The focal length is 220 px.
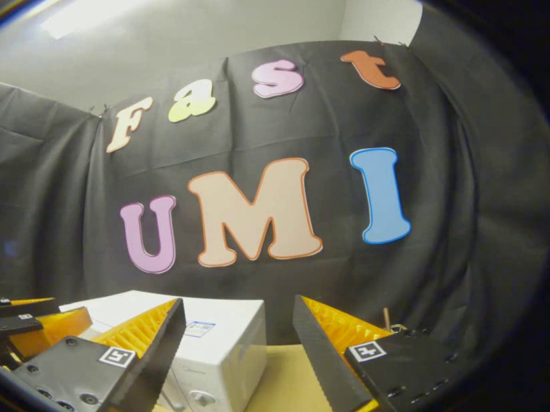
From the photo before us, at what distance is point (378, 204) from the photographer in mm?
549

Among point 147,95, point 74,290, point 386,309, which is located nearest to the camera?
point 386,309

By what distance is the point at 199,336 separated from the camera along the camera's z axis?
26.4 cm

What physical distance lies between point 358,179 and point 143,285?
80.6 cm

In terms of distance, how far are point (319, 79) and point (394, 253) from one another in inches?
27.14

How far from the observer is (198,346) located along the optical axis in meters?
0.231

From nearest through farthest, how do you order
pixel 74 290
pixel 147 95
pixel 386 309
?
pixel 386 309, pixel 74 290, pixel 147 95

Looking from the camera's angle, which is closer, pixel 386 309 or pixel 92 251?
pixel 386 309

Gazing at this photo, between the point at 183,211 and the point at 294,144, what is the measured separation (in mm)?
409

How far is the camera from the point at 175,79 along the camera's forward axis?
76.9 centimetres

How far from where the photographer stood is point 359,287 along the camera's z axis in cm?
52.5

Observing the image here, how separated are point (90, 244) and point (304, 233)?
891 millimetres

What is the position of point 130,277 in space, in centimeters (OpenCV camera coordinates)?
(-52.5, 30.4, 62.1)

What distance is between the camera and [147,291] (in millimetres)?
600

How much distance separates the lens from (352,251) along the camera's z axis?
1.775 feet

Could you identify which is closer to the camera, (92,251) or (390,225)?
(390,225)

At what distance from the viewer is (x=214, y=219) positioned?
0.597 metres

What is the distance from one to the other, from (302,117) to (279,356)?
807mm

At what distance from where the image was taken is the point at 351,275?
0.532m

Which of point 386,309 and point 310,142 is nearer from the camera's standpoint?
point 386,309

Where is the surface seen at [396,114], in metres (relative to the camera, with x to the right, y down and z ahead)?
(0.431, -0.348, 0.581)

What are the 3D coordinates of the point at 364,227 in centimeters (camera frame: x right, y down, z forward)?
(24.5, 6.2, 54.6)

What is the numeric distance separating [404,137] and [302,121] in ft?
1.127
